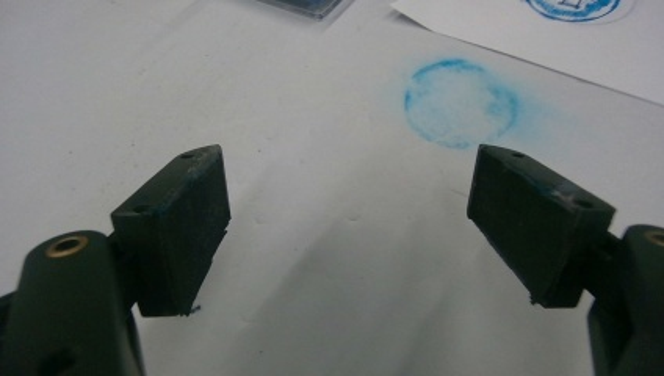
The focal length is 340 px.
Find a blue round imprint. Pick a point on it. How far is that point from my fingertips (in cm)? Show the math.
Where the fingertips would meet: pixel (347, 173), depth ≈ 10.8 cm
Blue round imprint: pixel (462, 107), depth ≈ 14.3 cm
Forward = object depth - fingertip depth = 14.3 - 10.8 = 3.5 cm
Right of the fingertips ≈ 5.0 cm
Down from the fingertips ≈ -2.9 cm
Total distance = √(forward² + right² + down²) = √(3.5² + 5.0² + (-2.9)²) = 6.8 cm
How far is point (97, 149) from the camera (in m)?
0.165
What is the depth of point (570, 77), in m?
0.141
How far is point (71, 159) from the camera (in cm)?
16.5
